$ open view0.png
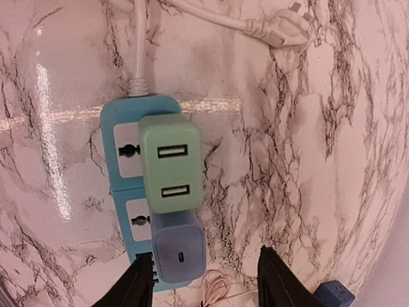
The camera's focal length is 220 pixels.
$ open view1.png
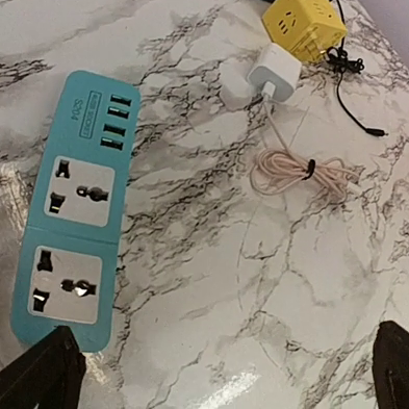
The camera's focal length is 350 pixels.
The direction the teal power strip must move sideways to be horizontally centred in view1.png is right.
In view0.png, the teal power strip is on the left.
